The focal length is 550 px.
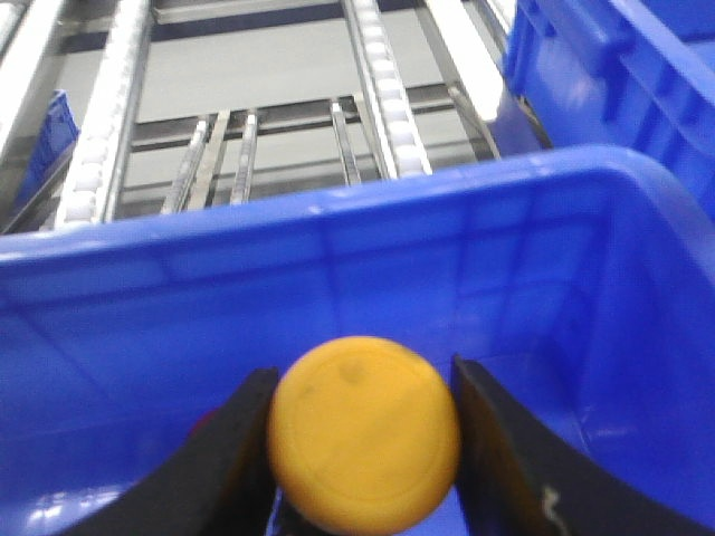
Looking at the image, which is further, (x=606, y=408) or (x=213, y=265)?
(x=606, y=408)

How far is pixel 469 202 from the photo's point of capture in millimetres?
239

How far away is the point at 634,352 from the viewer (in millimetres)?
253

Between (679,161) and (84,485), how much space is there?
1.253 ft

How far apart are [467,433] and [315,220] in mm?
145

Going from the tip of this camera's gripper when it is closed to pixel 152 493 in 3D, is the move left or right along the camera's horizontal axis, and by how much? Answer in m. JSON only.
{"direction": "left", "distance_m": 0.029}

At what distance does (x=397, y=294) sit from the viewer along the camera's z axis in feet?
0.92

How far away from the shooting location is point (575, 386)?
0.32 meters

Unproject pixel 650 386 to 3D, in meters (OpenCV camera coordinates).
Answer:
(0.130, 0.058, 0.244)

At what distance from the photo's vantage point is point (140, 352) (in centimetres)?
28.6

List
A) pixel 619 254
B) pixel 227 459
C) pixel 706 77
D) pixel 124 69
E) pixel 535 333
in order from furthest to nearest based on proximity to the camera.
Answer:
pixel 124 69, pixel 535 333, pixel 706 77, pixel 619 254, pixel 227 459

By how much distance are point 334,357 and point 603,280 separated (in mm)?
202

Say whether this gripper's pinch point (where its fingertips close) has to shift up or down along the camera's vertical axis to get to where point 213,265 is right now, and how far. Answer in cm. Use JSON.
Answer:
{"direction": "up", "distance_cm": 2.8}

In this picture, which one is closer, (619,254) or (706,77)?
(619,254)

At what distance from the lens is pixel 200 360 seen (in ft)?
0.98

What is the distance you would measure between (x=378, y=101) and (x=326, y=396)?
19.27 inches

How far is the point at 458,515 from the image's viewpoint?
297 millimetres

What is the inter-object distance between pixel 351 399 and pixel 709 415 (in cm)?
17.1

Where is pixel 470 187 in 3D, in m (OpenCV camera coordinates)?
(0.050, -0.029, 0.234)

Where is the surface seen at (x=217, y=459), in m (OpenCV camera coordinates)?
(-0.020, 0.029, 0.079)

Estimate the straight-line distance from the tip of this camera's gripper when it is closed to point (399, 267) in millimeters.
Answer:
152

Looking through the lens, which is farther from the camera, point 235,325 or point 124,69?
point 124,69

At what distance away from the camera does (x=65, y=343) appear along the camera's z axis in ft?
0.89

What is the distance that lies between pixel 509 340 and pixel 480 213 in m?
0.12

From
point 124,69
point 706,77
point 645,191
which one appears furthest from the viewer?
point 124,69

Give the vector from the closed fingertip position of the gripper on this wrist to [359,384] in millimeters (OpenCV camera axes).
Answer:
(-2, -7, -10)

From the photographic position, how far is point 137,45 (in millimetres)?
695
